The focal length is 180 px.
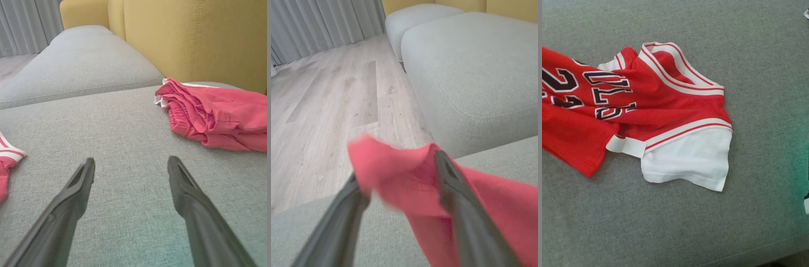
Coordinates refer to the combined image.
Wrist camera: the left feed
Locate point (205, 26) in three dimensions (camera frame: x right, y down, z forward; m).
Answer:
(0.181, -0.268, 0.476)

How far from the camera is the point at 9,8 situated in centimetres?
284.3

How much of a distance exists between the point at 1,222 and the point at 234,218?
7.72 inches

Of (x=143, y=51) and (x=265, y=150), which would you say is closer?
(x=265, y=150)

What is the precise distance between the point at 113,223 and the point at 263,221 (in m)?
0.123

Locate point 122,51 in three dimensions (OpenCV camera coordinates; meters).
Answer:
(-0.049, -0.352, 0.809)

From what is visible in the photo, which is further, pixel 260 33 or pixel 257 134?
pixel 260 33

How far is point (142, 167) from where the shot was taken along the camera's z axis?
19.1 cm

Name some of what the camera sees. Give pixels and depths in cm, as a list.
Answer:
- yellow padded backrest [206,36]: 48.9 cm

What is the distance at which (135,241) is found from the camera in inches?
5.21

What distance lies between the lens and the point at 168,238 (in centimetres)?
13.4

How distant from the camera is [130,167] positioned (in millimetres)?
191

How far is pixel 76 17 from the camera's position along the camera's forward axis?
2.373m

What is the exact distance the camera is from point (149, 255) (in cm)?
12.5

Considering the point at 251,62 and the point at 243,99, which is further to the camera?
the point at 251,62

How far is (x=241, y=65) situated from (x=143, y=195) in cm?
54.0

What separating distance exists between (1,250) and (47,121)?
0.193m

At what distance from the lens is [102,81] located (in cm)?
55.5
